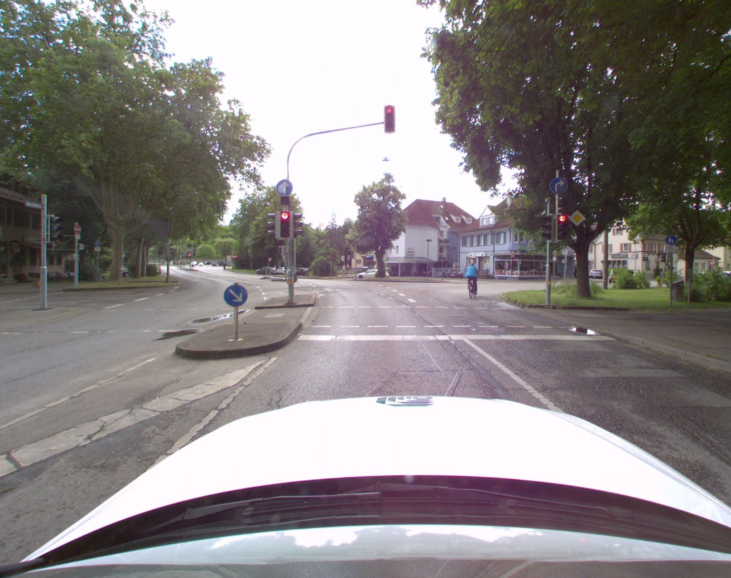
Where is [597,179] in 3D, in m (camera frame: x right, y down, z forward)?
(8.39, -3.90, 11.51)

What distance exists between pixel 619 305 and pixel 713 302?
220 inches

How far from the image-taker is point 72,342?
8017 millimetres

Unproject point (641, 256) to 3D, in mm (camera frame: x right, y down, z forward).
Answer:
(42128, -4814, 48719)

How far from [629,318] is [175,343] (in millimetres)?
12052

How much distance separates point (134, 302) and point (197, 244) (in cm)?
4412

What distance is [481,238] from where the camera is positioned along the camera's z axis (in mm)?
51086

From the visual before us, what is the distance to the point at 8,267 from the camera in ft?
98.6

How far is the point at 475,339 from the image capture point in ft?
23.1

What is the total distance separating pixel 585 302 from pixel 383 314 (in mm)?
9000

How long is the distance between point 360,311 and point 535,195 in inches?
423

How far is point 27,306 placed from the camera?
52.2 ft

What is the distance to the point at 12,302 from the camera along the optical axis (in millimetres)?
17571

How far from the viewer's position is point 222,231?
57439 mm

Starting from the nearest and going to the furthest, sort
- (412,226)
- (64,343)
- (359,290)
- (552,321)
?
(64,343) < (552,321) < (359,290) < (412,226)

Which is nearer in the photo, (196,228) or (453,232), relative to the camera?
(196,228)

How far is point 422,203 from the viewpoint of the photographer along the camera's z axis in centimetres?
6397

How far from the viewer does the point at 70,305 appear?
16000mm

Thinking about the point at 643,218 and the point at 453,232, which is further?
the point at 453,232

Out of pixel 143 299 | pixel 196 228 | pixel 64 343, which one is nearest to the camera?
pixel 64 343

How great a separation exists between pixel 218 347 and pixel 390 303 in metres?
8.16

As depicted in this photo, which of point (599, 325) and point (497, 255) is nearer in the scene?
point (599, 325)

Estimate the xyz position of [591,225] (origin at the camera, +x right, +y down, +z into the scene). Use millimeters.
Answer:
(11386, -3132, 16220)
